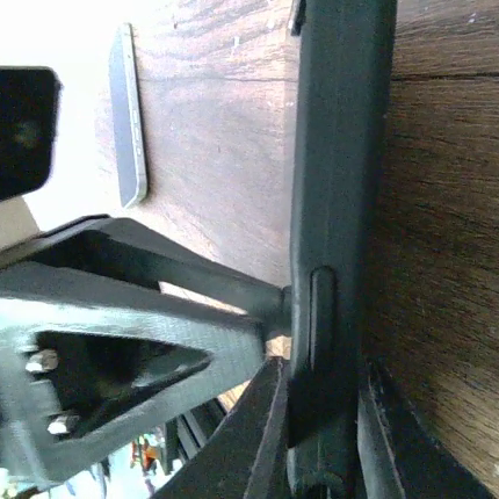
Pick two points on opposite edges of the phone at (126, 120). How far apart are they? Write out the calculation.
Physical size ≈ 15.4 cm
Edges: (118, 28), (134, 204)
Apparent size = √((134 - 118)² + (204 - 28)²) = 177 px
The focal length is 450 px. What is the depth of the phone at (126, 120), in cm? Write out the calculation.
Distance = focal length × physical size / apparent size = 450 × 15.4 / 177 = 39.2 cm
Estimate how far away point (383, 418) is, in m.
0.067
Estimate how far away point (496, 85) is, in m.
0.095
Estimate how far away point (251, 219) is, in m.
0.204
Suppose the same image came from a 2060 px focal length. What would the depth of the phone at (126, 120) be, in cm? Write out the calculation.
Distance = focal length × physical size / apparent size = 2060 × 15.4 / 177 = 179.2 cm
